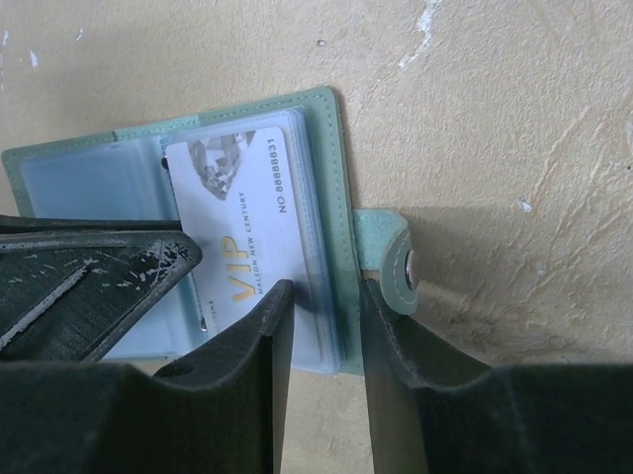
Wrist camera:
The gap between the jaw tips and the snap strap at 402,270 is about 0.03 m.
